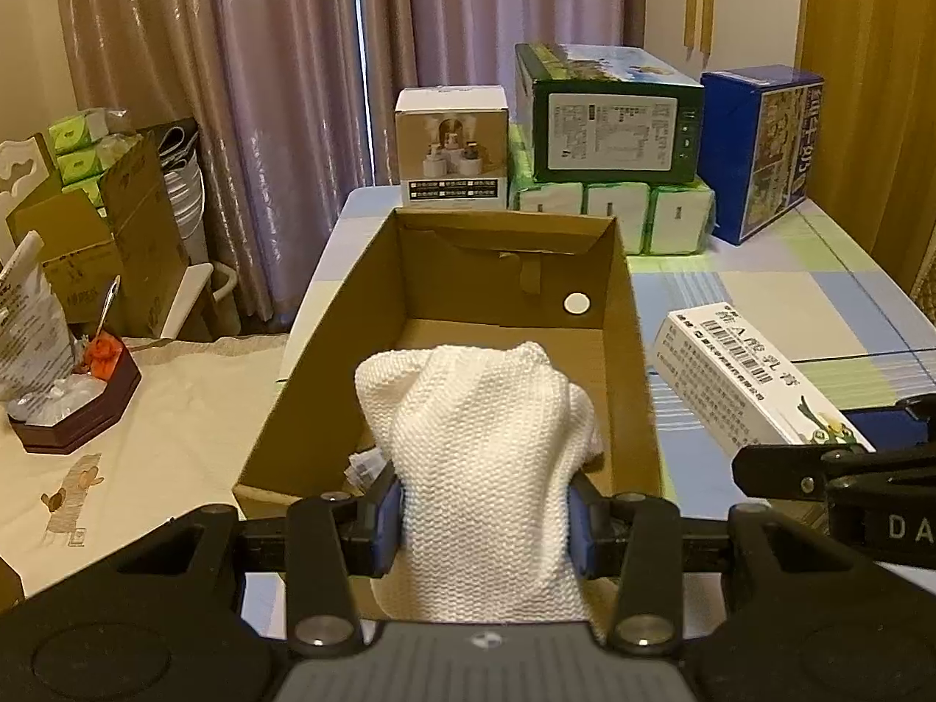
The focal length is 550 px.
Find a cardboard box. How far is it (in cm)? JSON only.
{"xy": [453, 132], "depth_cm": 61.8}
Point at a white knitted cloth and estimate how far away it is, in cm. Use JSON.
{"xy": [485, 438], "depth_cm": 13.0}
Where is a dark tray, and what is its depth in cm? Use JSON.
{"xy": [93, 418], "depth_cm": 79.6}
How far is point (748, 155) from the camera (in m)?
0.631
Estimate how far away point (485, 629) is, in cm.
6.1
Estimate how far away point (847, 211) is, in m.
0.916
